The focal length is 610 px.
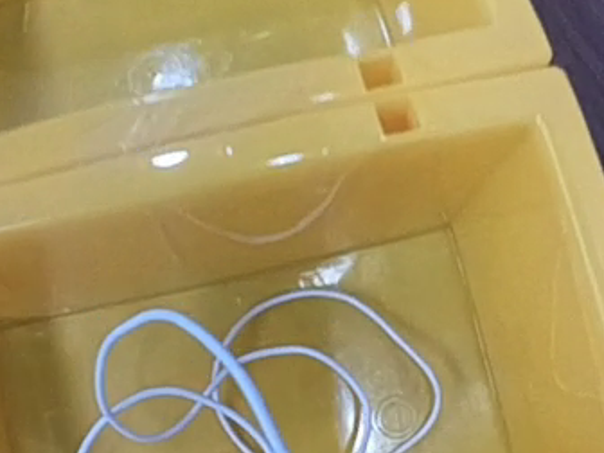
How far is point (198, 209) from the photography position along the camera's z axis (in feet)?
0.353

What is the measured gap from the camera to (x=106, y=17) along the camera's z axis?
19.9 centimetres

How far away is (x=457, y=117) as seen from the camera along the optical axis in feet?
0.337

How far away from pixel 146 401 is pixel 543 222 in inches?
4.65

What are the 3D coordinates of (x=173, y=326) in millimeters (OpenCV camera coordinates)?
(-37, 29, 171)

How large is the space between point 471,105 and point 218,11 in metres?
0.122

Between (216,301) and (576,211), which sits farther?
(216,301)

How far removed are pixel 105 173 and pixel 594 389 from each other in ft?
0.309

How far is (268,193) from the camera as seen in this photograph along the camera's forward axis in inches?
4.25

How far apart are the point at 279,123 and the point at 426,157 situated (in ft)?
0.092

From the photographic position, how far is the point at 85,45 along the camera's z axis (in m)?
0.196

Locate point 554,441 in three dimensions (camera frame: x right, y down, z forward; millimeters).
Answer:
(56, 48, 123)

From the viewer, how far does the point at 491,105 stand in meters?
0.103

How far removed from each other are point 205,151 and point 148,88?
100 millimetres

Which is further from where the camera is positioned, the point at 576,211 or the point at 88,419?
the point at 88,419

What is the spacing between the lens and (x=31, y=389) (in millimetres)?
167

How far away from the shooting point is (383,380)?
6.52 inches

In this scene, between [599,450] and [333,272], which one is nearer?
[599,450]

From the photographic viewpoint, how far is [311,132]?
10.3cm

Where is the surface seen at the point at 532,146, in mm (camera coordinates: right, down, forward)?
(42, -15, 106)

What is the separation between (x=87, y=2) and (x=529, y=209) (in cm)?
16.8
